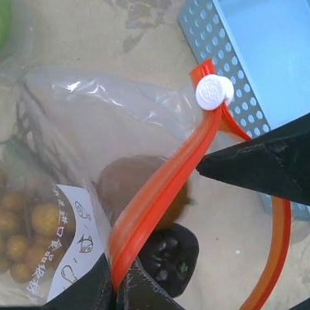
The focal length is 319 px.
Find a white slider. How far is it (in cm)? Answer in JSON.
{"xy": [215, 92], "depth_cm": 14.3}
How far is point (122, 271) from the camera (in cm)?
10.4
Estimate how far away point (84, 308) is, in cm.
7.5
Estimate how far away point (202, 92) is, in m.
0.147
